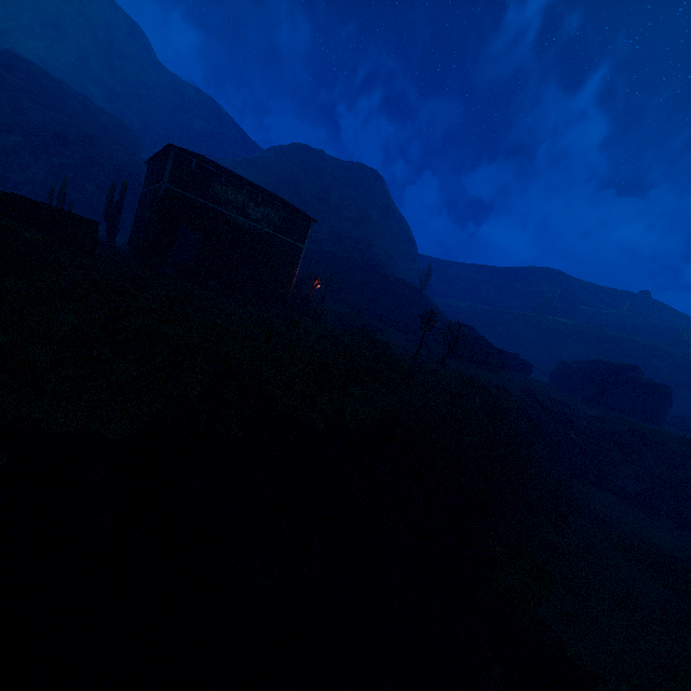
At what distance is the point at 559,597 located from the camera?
38.4ft

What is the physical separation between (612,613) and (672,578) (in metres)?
6.53

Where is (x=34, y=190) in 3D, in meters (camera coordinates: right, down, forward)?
(-32.40, -16.12, 35.94)

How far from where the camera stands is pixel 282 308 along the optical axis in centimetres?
2597

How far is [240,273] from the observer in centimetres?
2395

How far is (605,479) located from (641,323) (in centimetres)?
6475

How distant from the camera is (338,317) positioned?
111 ft

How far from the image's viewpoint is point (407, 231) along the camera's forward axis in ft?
225

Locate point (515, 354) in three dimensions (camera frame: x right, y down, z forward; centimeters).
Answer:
(1984, 107, 4031)

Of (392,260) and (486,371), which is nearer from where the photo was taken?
(486,371)

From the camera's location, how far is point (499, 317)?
70.6 m

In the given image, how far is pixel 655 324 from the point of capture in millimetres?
70625

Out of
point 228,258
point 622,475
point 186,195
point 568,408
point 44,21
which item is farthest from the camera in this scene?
point 44,21

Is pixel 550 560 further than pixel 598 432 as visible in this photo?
No

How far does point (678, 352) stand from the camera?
5416 cm

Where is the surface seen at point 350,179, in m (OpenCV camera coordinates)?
(0.93, -31.87, 66.44)

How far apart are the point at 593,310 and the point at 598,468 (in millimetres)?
67481

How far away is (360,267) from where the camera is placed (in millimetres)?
43594

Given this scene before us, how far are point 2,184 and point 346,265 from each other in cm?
3608

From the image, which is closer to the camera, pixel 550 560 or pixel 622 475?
pixel 550 560

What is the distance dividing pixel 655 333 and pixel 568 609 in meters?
80.6

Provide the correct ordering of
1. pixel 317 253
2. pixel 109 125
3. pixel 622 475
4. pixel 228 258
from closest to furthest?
pixel 228 258 → pixel 622 475 → pixel 317 253 → pixel 109 125

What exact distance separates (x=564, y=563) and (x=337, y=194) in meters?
57.3
